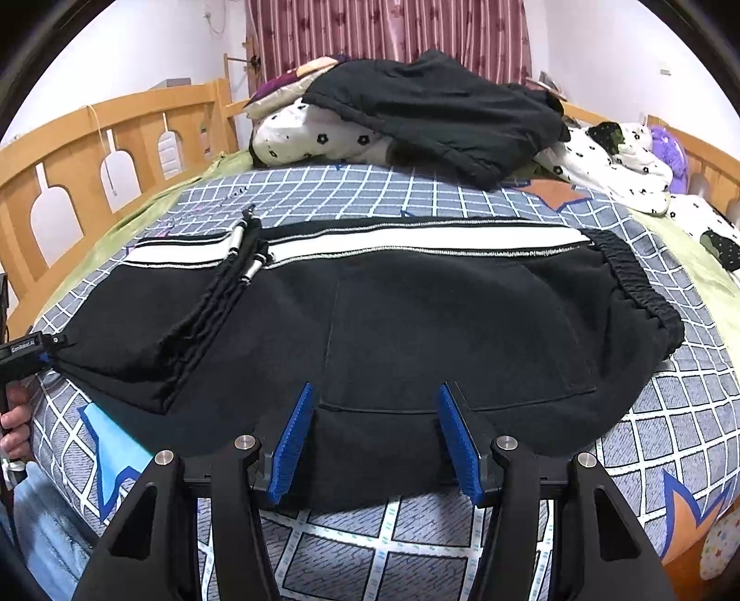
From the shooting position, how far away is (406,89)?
44.6 cm

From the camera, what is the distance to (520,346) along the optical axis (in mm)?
159

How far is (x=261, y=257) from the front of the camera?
27.4 cm

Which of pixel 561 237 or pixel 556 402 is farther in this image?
pixel 561 237

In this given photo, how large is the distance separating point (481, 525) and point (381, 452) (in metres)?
0.06

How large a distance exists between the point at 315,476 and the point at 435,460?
0.06 meters

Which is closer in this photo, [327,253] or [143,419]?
[143,419]

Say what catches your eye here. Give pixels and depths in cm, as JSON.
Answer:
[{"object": "dark jacket", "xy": [435, 106], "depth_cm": 42.9}]

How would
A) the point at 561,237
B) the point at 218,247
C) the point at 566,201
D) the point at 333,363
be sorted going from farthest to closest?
the point at 566,201
the point at 218,247
the point at 561,237
the point at 333,363

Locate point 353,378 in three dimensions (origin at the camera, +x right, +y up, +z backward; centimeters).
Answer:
(-0.9, -4.4, -15.6)

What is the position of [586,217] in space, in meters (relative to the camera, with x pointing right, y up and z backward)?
(0.371, 0.150, -0.372)

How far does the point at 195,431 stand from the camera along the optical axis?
13.0 cm

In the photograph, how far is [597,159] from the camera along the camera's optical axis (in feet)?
2.00

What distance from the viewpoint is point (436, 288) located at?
21.2 cm

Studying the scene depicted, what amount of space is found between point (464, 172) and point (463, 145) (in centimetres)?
5.0

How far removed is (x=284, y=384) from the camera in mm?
159

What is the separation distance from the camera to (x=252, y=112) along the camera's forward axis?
1.985 feet

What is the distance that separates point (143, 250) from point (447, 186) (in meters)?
0.49
